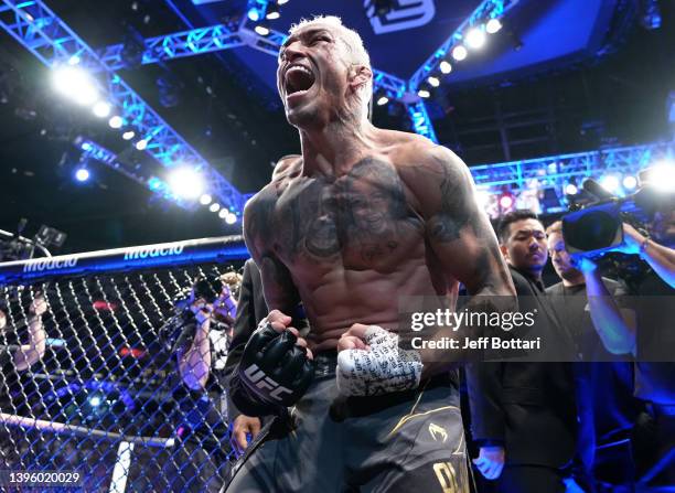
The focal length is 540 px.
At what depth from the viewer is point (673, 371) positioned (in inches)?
84.4

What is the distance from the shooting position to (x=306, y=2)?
23.7 ft

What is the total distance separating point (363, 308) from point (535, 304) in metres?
1.30

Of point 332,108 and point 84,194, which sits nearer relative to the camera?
point 332,108

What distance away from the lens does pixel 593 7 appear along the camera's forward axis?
7.36 metres

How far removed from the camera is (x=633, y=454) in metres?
2.23

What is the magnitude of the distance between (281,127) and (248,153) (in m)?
0.90

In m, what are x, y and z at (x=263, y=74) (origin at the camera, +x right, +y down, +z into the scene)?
(-1.25, -2.88, 9.10)

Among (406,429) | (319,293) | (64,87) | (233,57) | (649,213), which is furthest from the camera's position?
(233,57)

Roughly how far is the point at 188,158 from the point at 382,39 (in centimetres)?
397

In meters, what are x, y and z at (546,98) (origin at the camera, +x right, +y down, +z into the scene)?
(3.60, -2.54, 9.36)

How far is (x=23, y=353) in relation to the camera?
239 cm

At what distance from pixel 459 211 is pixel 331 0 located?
667 cm

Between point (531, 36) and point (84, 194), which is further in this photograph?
point (84, 194)

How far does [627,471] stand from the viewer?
2.28 meters

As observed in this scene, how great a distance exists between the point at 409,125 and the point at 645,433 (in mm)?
7134

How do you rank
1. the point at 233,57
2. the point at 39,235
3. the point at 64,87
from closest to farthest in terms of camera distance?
the point at 39,235 < the point at 64,87 < the point at 233,57

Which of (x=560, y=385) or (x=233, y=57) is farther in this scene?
(x=233, y=57)

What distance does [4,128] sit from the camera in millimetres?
9219

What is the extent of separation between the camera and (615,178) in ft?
29.1

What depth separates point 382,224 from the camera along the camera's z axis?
132 cm

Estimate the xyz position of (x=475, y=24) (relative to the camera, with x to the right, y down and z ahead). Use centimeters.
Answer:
(172, -275, 675)

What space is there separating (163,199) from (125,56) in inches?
149
